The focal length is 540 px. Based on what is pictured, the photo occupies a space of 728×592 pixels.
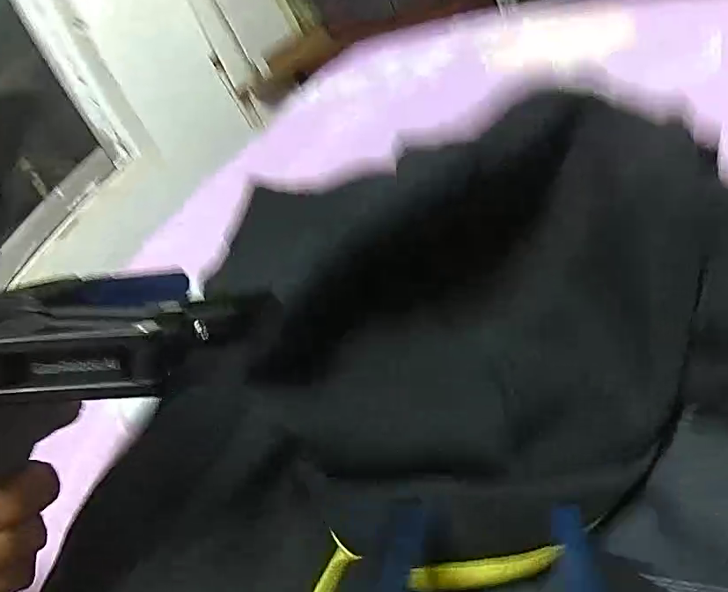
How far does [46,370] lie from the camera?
0.447ft

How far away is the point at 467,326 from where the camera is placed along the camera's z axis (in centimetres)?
17.4

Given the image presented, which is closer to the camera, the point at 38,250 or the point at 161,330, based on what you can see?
the point at 161,330

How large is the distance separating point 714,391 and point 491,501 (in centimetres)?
8.0

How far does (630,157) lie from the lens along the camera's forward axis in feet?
0.588

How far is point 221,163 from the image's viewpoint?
1443 mm

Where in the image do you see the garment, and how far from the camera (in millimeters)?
[540,332], 163 millimeters

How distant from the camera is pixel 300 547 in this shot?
0.618 ft

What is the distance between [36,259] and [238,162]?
782 mm

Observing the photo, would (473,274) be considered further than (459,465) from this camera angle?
Yes

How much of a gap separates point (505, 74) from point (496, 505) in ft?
1.431

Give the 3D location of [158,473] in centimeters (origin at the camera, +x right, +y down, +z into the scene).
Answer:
(-11.3, 8.7, 26.3)

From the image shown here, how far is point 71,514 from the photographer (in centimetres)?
29.9

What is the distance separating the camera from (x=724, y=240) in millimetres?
165

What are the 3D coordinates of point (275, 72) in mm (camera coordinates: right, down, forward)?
(-275, -637, 1457)

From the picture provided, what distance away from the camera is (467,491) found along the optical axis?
0.150m

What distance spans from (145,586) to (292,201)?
245 mm

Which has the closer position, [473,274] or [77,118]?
[473,274]

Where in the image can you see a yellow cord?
[485, 571]
